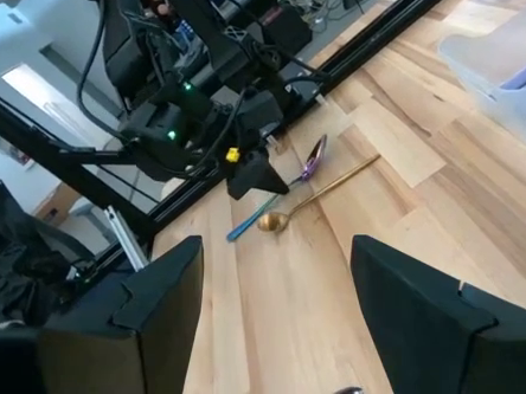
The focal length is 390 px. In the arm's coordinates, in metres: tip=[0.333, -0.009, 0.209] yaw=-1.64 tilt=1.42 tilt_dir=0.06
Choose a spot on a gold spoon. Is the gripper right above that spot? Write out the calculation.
Gold spoon: at (275, 221)
Where the gripper would land: below the image
Gap right in the image: about -0.131 m
Gap up in the image: about 0.317 m
Image right, in the arm's axes = (cos(yaw), sin(yaw)) = (cos(-1.64), sin(-1.64)) = (-0.069, -0.998)
Image up, in the arm's axes = (-sin(yaw), cos(yaw)) = (0.998, -0.069)
Move = gap right * image right + gap up * image up = -0.131 * (-0.069, -0.998) + 0.317 * (0.998, -0.069) = (0.325, 0.109) m
Goal = tip + move = (0.333, -0.009) + (0.325, 0.109) = (0.658, 0.100) m
Length of the move = sqrt(0.325^2 + 0.109^2) = 0.343 m
Lined up (within 0.02 m)? 0.343 >= 0.02, so no
